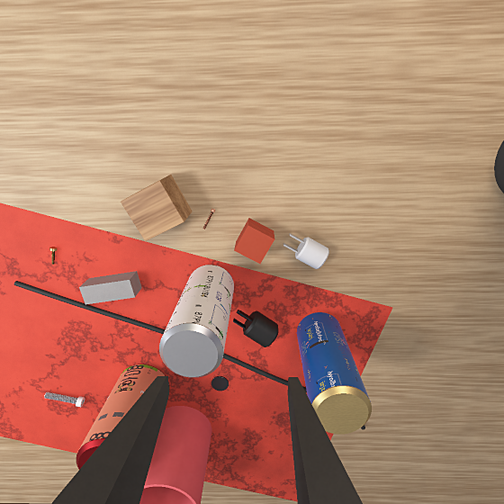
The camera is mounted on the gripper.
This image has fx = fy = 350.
### Distance from the jaw tips to the charger at (310,252) along the approach axis? Round it.
0.25 meters

### Is the robot's tool lined up with the bolt at (209,218), allowing 0.02 meters of error? (Y/N)
N

### How far are the pincers' tips from the cube at (157,208)? Round it.
0.24 meters

### Need the left-right offset of the can at (199,323) wrt the fingertips. Round it.
left by 0.04 meters

